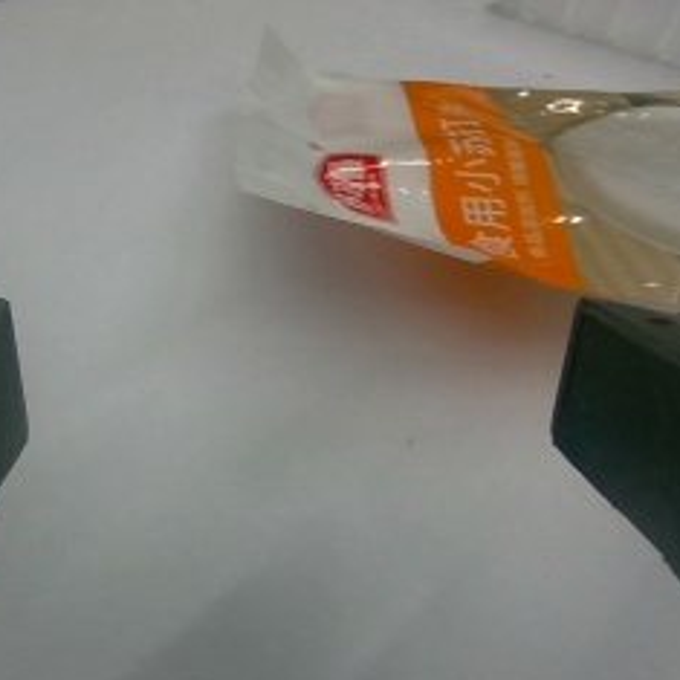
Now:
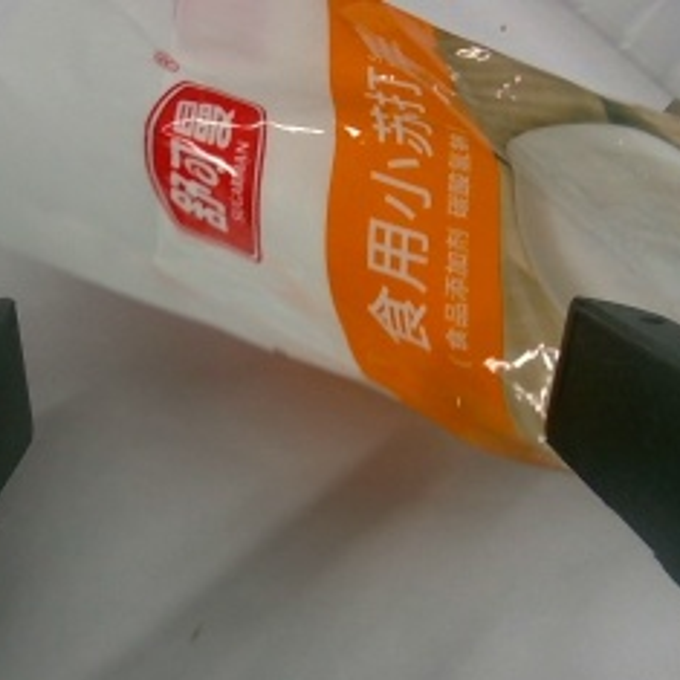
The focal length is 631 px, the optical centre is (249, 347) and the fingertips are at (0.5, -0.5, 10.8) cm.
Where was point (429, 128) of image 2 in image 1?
[488, 141]
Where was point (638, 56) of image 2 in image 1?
[677, 63]
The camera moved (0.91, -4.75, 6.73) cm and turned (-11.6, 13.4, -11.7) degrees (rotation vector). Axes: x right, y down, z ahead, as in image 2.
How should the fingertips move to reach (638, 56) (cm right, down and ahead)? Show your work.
Same point in image 1: (677, 63)
Lens distortion: small
With the camera's turn undone = (677, 63) rotated by (11.6, -13.4, 11.7) degrees = (575, 24)
Disparity in x = 575 - 638 = -63 px
Pixels from centre = 575 - 249 = 326 px
Depth = (focal length * move right - pixels from centre * move ahead) / disparity = (631 * 0.91 - 326 * 6.73) / (-63) = (574.21 - 2193.98) / (-63) = -1619.77 / (-63) = 25.7 cm
Right of the camera: about 16.0 cm
Down from the camera: about -12.0 cm
From the fingertips = (right, down, depth) - fingertips = (16.0, -12.0, 25.7) - (0.5, -0.5, 10.8) = (15.5, -11.5, 14.9) cm
Between the fingers? no
